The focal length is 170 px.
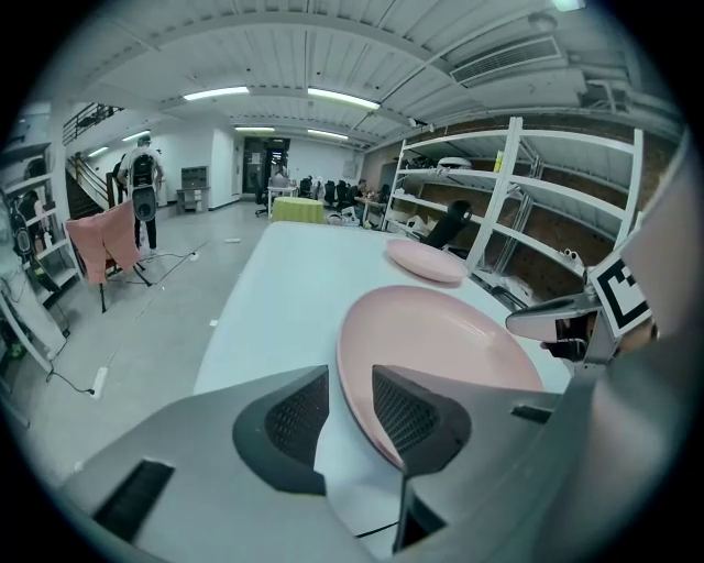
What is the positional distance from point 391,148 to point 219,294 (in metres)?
5.30

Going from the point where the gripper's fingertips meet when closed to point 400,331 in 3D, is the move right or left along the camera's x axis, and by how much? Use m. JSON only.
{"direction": "right", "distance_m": 0.063}

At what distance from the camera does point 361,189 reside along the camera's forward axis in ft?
13.50

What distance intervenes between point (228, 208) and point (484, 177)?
6122 millimetres

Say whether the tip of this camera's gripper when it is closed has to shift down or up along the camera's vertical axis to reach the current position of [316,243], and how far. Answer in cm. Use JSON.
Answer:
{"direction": "up", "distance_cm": 15.9}

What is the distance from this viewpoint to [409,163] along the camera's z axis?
2268 millimetres

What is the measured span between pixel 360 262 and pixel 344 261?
1.58 inches

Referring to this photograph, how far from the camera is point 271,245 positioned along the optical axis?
403mm

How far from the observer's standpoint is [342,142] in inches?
187.00

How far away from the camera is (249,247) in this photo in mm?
2222

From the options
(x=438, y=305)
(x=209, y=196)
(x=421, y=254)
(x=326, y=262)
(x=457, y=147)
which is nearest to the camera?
(x=438, y=305)

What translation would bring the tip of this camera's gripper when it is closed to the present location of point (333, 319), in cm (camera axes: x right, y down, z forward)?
(-3.1, 0.2, 11.8)

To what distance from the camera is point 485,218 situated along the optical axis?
3.799ft

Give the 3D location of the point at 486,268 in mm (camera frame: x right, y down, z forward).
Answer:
(1221, -100, 1242)

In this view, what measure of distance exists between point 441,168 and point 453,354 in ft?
7.12

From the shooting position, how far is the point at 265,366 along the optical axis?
0.490 ft

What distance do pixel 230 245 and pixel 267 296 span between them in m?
2.63

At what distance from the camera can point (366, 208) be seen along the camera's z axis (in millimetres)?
3953

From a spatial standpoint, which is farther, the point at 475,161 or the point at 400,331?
the point at 475,161

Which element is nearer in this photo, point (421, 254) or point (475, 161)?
point (421, 254)

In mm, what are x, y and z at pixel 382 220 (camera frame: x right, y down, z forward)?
(870, -1625, 4336)

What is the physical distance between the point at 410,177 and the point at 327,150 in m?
3.89

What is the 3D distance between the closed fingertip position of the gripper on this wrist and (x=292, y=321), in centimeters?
13.2

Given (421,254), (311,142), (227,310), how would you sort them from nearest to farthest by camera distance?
(227,310) < (421,254) < (311,142)

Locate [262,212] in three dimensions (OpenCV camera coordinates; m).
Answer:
(-2.368, -1.816, 4.001)

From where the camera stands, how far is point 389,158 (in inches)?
160.53
